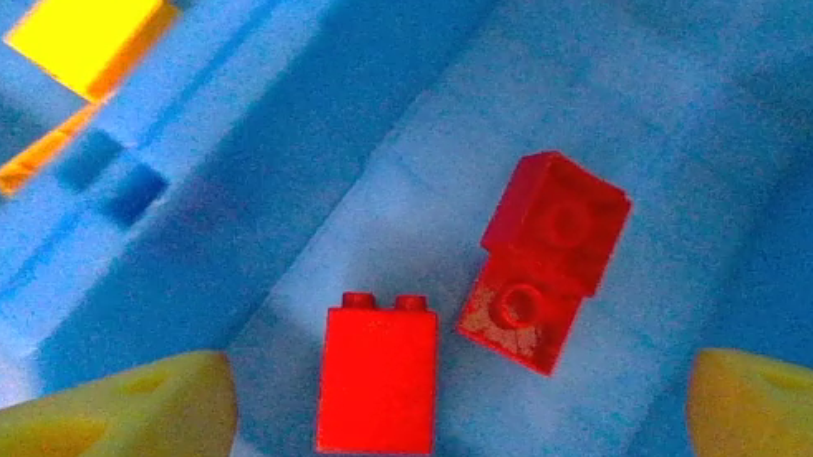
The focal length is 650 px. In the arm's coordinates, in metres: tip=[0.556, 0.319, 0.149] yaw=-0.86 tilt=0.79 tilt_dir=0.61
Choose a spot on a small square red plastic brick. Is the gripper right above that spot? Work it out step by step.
Small square red plastic brick: pixel (380, 351)
Going straight down, the gripper lands at: (427, 373)
Offset right in the picture ≈ -0.013 m
Offset up in the picture ≈ 0.006 m
Picture right, in the arm's axes = (cos(yaw), sin(yaw)) = (cos(-0.86), sin(-0.86)) = (0.652, -0.758)
Picture up, in the arm's axes = (-sin(yaw), cos(yaw)) = (0.758, 0.652)
Move = offset right × picture right + offset up × picture up = -0.013 × (0.652, -0.758) + 0.006 × (0.758, 0.652) = (-0.004, 0.014) m
New position = tip + move = (0.556, 0.319) + (-0.004, 0.014) = (0.552, 0.333) m
Length of the move = √((-0.004)² + 0.014²) = 0.015 m
Lined up (within 0.02 m)? 0.015 < 0.02, so yes
